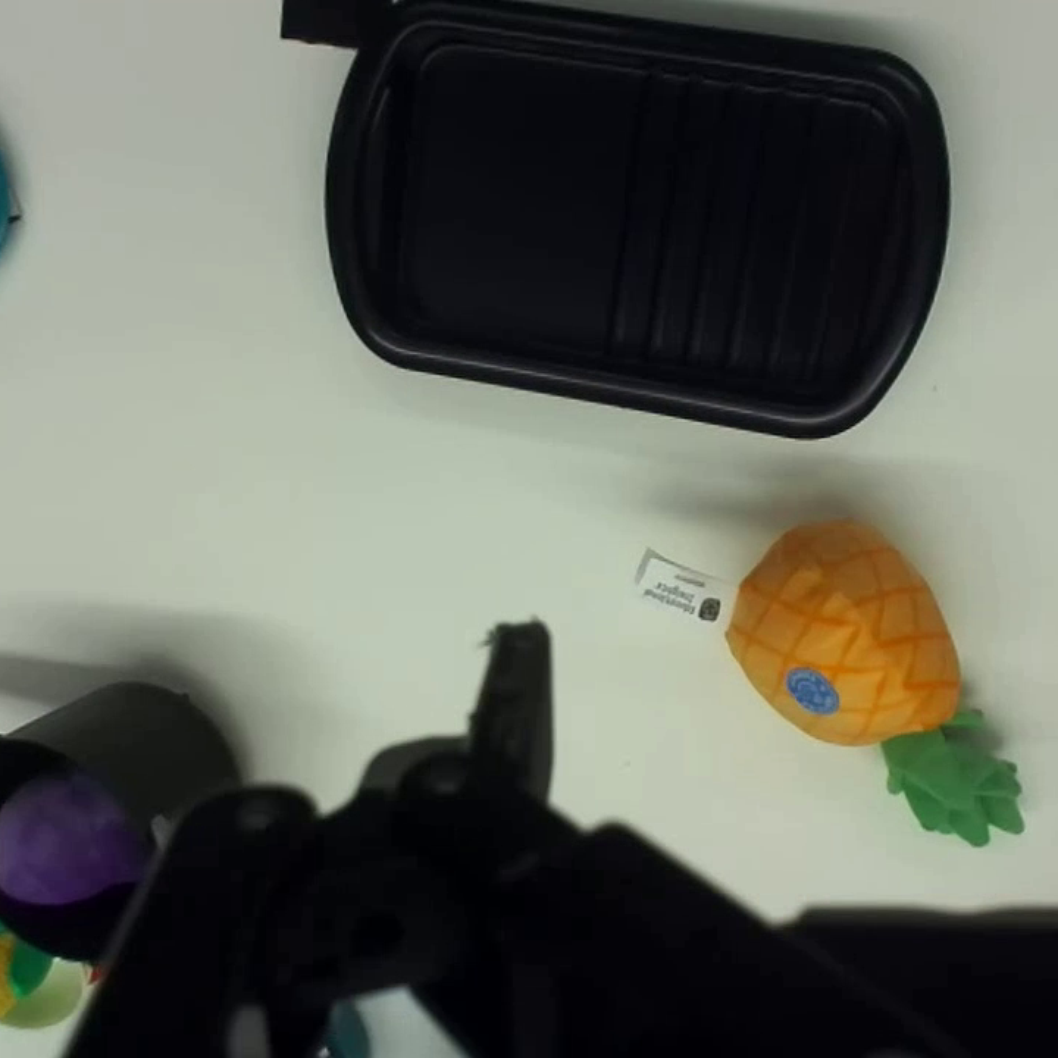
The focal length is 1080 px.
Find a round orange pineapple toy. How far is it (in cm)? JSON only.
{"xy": [836, 634], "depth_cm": 40.1}
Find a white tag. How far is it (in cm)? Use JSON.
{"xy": [681, 589], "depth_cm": 50.6}
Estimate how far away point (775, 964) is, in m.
0.081
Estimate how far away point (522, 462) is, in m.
0.505
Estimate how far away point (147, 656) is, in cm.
56.5
